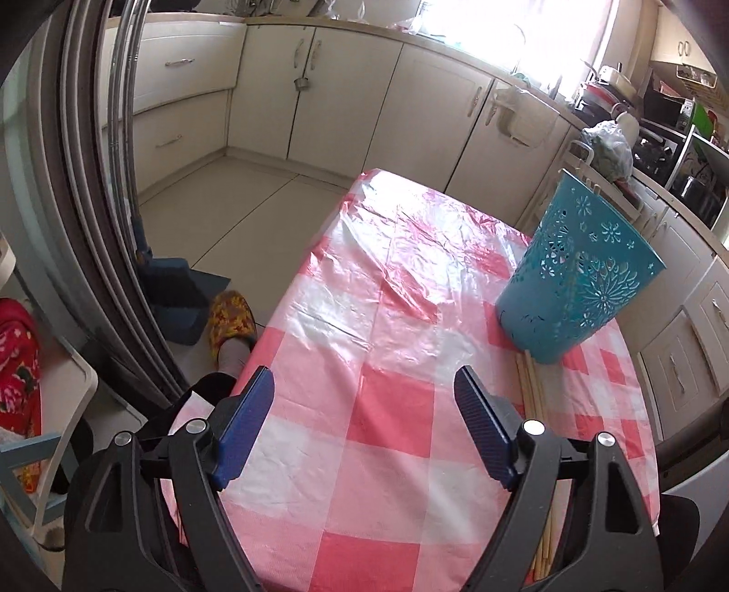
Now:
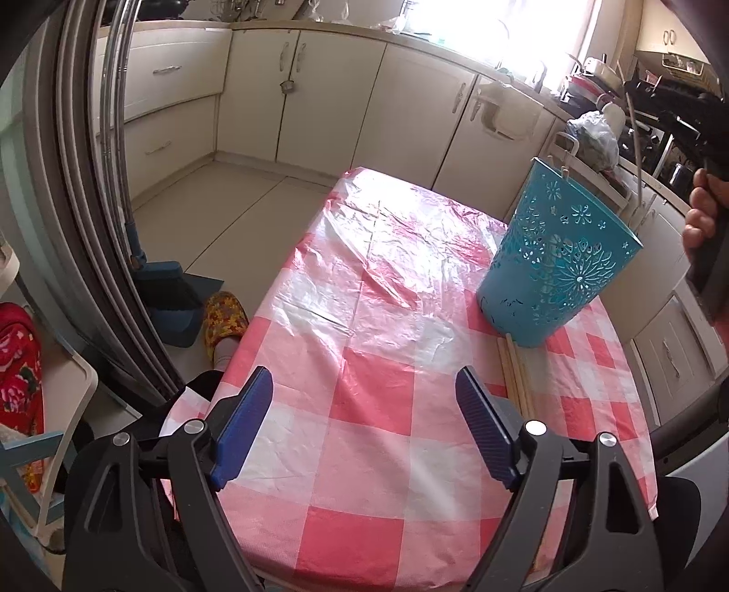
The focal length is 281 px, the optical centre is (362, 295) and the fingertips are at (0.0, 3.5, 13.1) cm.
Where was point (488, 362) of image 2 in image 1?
[507, 380]
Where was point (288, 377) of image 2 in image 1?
[304, 396]
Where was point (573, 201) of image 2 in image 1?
[604, 218]
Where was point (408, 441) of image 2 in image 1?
[427, 463]
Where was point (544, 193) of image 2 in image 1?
[574, 208]
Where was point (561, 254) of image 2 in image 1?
[588, 272]
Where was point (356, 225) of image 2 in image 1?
[374, 230]
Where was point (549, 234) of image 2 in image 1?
[576, 250]
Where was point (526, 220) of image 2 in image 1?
[553, 234]
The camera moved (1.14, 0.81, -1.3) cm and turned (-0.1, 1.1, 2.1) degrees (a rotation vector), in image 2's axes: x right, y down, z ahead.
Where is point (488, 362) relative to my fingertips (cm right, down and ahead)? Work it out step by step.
In image 1: (507, 380)
Lens distortion: too large to triangulate
Depth ≈ 22.6 cm
Right of the camera ≈ 11.2 cm
Down from the camera ≈ 5.9 cm
From the fingertips = (right, down, depth) − fingertips = (11.2, 5.9, 22.6) − (0.0, 3.5, 13.1) = (11.2, 2.4, 9.5) cm
Is that point where the fingertips would close? no
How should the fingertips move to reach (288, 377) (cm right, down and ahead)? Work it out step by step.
In image 1: (304, 396)
Lens distortion: small
With the camera's turn undone = (304, 396) rotated by (0.1, -1.1, -2.1) degrees = (302, 398)
Parallax in y = 398 − 377 = 21 px
Pixels from centre = 398 − 295 = 103 px
Depth = (focal length × move down − pixels from centre × move ahead) ÷ parallax = (281 × 0.81 − 103 × (-1.3)) ÷ 21 = (227.61 − (-133.9)) ÷ 21 = 361.51 ÷ 21 = 17.2 cm
Right of the camera ≈ -4.8 cm
Down from the camera ≈ 5.3 cm
From the fingertips = (right, down, depth) − fingertips = (-4.8, 5.3, 17.2) − (0.0, 3.5, 13.1) = (-4.8, 1.8, 4.1) cm
Is that point where the fingertips would close? no
